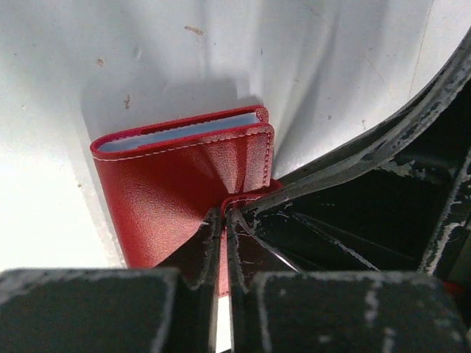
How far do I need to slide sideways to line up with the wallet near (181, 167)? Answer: 1.7 cm left
